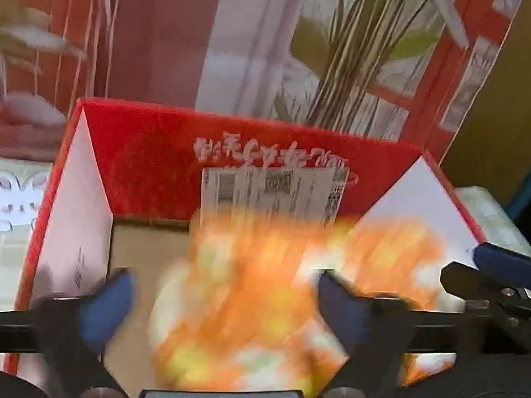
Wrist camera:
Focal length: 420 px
### What does the white shipping label at (311, 192) measure lengthwise?
128 millimeters

